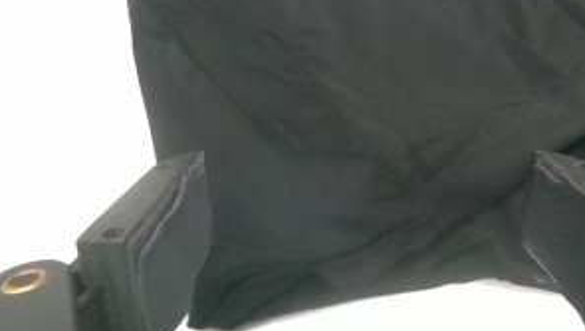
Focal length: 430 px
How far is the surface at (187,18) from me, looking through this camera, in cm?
17.4 centimeters from the camera.
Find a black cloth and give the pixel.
(399,82)
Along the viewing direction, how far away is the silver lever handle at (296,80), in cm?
No silver lever handle in view, so I can't say.
